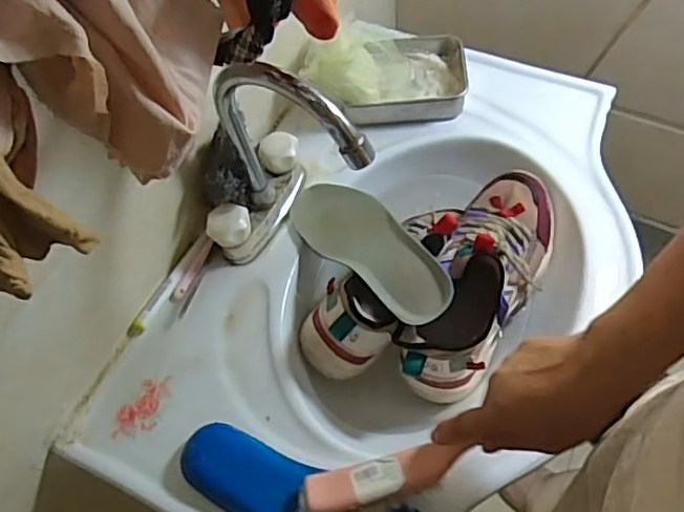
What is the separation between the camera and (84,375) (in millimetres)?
581

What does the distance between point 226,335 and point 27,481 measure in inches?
8.21

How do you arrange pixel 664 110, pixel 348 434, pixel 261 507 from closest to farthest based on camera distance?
pixel 261 507 < pixel 348 434 < pixel 664 110

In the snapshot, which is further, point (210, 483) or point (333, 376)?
point (333, 376)

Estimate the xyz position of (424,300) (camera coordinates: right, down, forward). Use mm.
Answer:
(71, 38, 535)

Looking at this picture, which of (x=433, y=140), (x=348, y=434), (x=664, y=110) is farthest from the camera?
(x=664, y=110)

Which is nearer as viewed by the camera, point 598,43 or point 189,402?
point 189,402

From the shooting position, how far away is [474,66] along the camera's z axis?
72.8cm

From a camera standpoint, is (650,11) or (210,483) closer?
(210,483)

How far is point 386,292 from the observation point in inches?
21.68

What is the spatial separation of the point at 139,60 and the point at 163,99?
20 mm

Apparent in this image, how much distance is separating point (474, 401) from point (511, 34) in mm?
555

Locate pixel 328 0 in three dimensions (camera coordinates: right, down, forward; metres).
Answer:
(-0.009, -0.169, 0.412)

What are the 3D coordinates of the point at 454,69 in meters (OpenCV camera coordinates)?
(0.130, -0.215, 0.718)

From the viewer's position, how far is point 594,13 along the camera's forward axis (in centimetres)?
82.1

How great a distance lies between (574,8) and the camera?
826 millimetres

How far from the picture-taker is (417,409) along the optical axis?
1.978ft

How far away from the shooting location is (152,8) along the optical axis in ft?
0.95

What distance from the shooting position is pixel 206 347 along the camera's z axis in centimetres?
59.7

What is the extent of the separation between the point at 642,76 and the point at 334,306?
1.759 ft

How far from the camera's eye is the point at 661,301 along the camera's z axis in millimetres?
358

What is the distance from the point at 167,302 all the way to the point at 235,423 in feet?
0.47

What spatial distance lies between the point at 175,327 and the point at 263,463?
16.6cm
